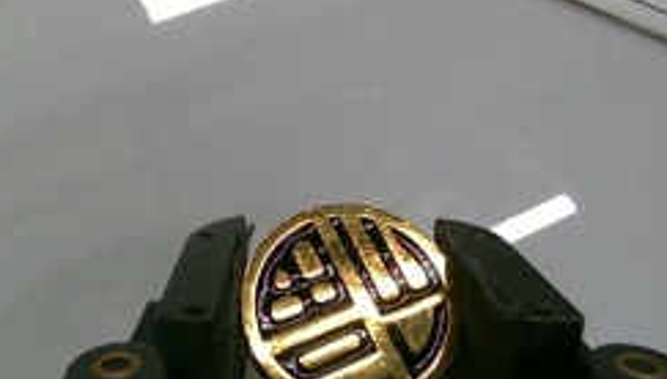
From the camera, how far is the spot at pixel (536, 366)? Give it in inches.
3
Depth of the spot at pixel (520, 166) from the viewer? Give it in inches.
6
Looking at this photo, what's the depth of the spot at pixel (59, 4)? Give it in inches.
6
Does the spot at pixel (138, 306) lie farther from the camera than the spot at pixel (366, 111)?
No
For the log: distance between the spot at pixel (536, 366) and the spot at pixel (59, 4)? Give it in inches.
6
